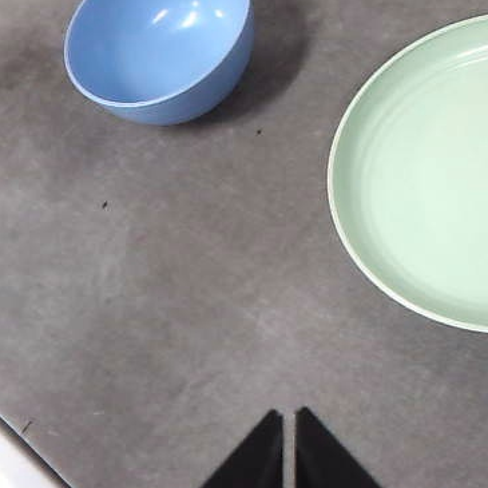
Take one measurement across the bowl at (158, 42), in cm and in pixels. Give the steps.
True size ≈ 13.1 cm
Edge pixels: (64, 45), (250, 45)
Size in the image = 250 - 64 = 186 px
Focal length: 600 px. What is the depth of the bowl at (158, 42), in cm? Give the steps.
Distance = focal length · true size / size in the image = 600 · 13.1 / 186 = 42.3 cm
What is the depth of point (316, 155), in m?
0.398
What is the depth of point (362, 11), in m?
0.429
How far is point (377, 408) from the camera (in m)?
0.330
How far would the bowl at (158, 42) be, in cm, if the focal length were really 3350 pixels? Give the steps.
Distance = focal length · true size / size in the image = 3350 · 13.1 / 186 = 235.9 cm
